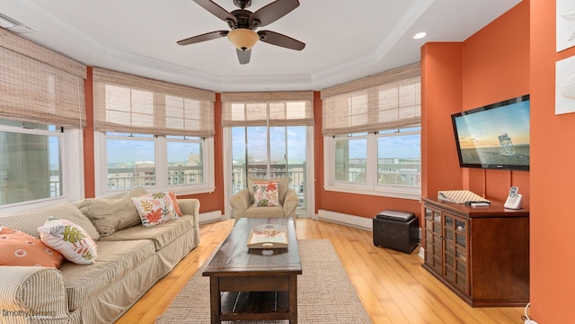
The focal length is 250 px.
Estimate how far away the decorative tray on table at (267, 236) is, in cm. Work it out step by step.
Endpoints: (247, 243), (288, 243)
Real size ≈ 36.9 cm
Apparent size = 288 - 247 = 41 px
Distance from the camera = focal length * real size / apparent size = 250 * 36.9 / 41 = 225.0 cm
